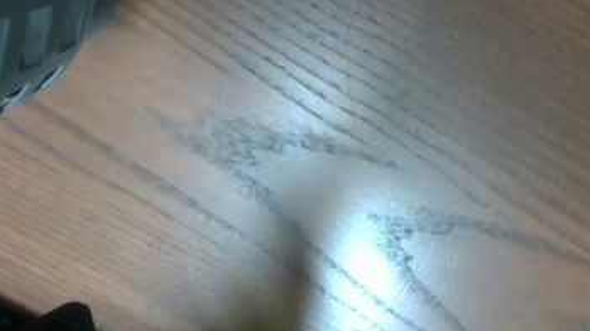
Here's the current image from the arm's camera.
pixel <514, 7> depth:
22 cm
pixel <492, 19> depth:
22 cm
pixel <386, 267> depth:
28 cm
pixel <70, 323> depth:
10 cm
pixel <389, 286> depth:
28 cm
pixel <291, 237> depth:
29 cm
